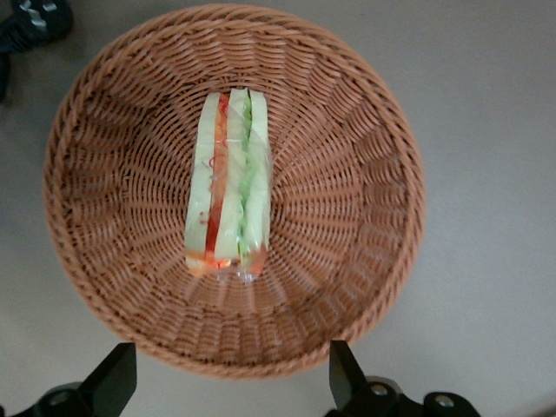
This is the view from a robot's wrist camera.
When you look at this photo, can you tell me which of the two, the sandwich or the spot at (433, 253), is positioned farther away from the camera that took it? The spot at (433, 253).
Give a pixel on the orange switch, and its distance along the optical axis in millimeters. I don't see any orange switch in this image.
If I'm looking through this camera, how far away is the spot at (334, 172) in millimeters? 291 mm.
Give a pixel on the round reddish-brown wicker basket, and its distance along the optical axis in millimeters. (347, 218), 301 mm
